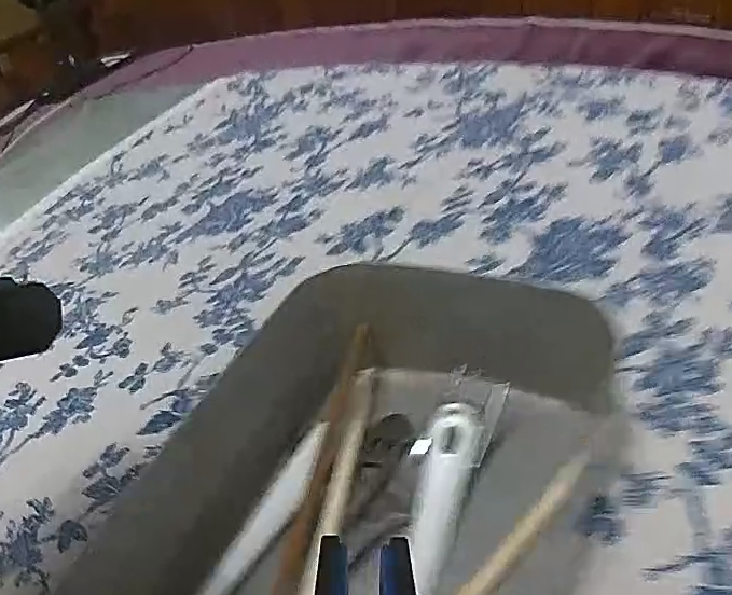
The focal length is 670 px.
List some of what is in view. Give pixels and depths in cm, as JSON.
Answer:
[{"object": "pale chopstick", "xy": [347, 464], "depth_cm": 23.1}, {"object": "tray", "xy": [452, 295], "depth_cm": 24.2}]

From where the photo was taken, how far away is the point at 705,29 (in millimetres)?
928

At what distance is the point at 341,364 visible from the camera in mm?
274

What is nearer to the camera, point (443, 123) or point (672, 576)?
point (672, 576)

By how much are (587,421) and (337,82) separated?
1.560ft

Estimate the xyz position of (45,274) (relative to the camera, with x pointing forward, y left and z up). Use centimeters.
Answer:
(44.8, 23.3, 2.3)

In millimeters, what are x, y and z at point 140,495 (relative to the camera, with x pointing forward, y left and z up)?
(190, 70, -59)

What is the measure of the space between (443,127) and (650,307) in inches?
9.81

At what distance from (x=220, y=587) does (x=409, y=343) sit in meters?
0.120

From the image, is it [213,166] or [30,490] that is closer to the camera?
[30,490]

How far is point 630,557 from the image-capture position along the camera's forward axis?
0.619 feet

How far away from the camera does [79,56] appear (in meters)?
1.708

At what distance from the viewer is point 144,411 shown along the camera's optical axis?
0.296 metres

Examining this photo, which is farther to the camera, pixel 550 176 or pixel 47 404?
pixel 550 176

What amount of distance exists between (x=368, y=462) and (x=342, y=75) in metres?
0.483

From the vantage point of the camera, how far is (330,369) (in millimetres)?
272

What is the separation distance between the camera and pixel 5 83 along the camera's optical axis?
153.3cm

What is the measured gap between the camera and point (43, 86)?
1.619 meters
